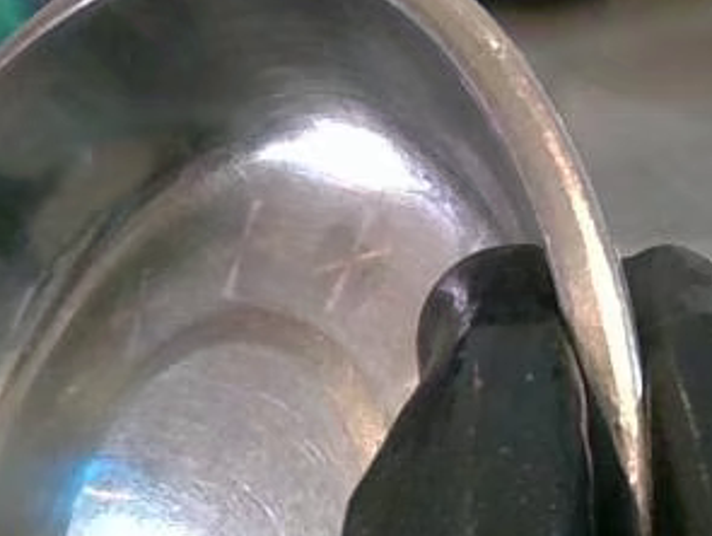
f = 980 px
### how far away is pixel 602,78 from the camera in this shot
Close to 43.4 centimetres.

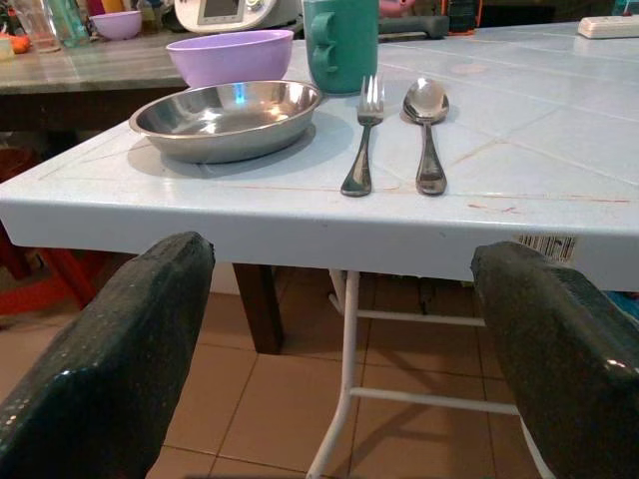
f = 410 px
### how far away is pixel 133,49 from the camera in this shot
Close to 95.6 centimetres.

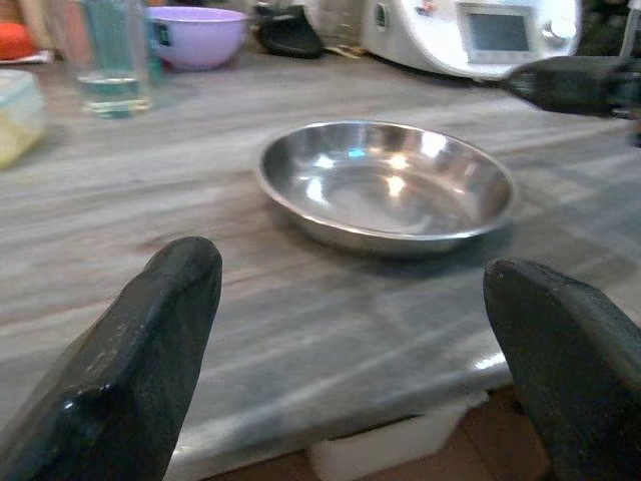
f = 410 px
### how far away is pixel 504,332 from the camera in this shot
Close to 9.3 centimetres.

